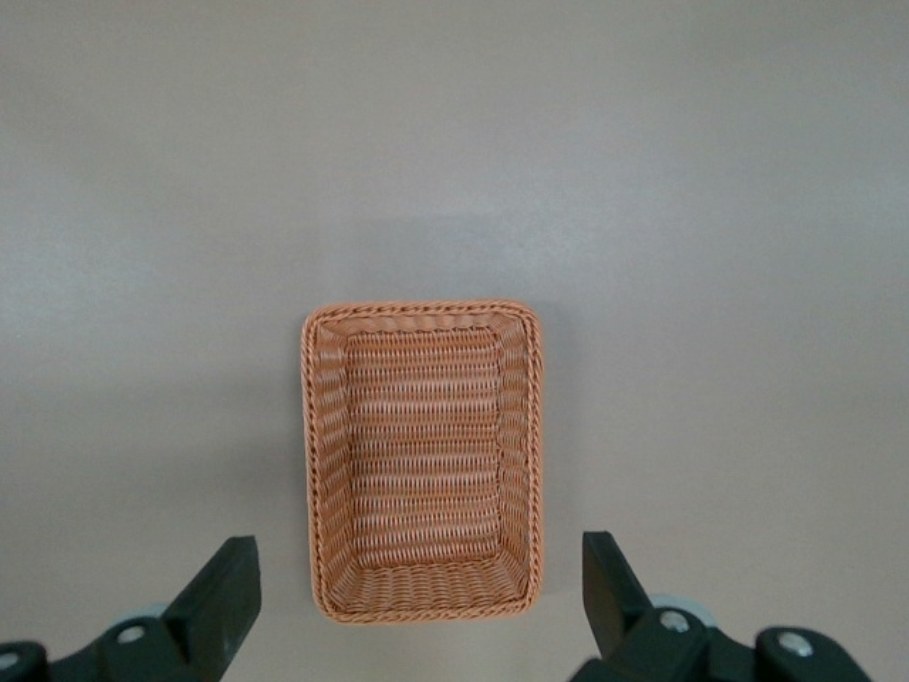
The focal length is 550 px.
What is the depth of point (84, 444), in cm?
61.6
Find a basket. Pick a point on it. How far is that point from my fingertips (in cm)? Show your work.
Where the fingertips would meet: pixel (421, 543), depth ~ 16.4 cm
Basket: pixel (421, 391), depth ~ 61.9 cm
Ahead = object depth - fingertip depth = 61.9 - 16.4 = 45.5 cm
Right of the fingertips ~ -3.1 cm
Down from the fingertips ~ -0.6 cm
Total distance = sqrt(ahead**2 + right**2 + down**2) = sqrt(45.5**2 + (-3.1)**2 + (-0.6)**2) = 45.6 cm
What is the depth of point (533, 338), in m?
0.555
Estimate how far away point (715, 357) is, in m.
0.629
